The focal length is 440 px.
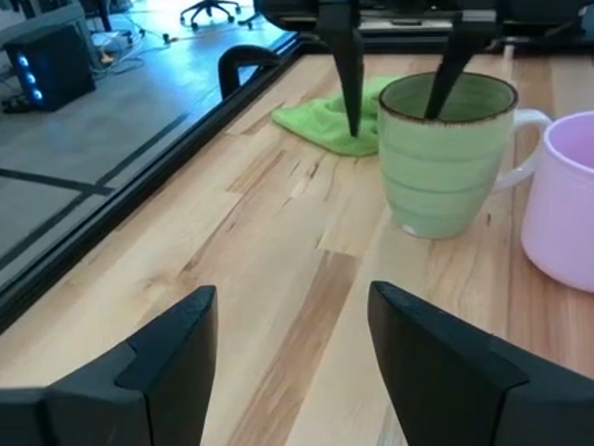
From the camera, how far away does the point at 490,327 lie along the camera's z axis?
284 millimetres

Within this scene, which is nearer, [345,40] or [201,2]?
[345,40]

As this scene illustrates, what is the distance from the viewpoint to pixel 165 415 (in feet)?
0.206

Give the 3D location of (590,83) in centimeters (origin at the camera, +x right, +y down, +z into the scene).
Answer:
(34.4, -16.4, 55.5)

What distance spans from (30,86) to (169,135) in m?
1.313

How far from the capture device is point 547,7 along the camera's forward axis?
0.260 metres

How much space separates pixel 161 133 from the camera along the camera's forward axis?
2.575 meters

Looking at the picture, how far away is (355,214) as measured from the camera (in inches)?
15.24

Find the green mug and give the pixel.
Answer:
(443, 154)

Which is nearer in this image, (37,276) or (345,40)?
(345,40)

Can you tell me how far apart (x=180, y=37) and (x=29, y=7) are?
141.9 cm

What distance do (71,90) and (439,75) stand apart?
11.460ft

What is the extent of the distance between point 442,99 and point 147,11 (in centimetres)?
568.1

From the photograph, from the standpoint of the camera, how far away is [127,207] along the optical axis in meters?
0.412

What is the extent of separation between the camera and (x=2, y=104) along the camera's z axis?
10.406ft

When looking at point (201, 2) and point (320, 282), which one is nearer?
point (320, 282)

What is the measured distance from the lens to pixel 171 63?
12.042ft

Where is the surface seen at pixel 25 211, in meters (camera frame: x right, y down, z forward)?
(-1.326, -0.057, 2.015)
